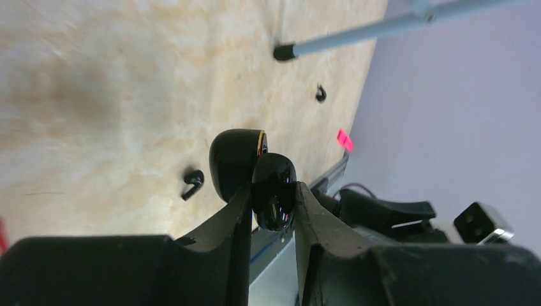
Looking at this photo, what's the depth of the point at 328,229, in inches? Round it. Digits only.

3

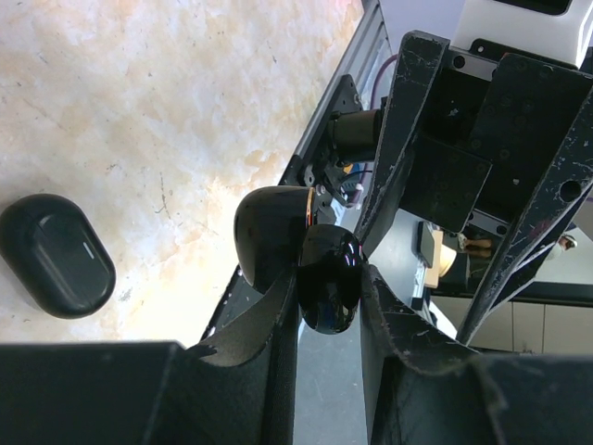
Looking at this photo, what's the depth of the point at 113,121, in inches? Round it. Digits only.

10

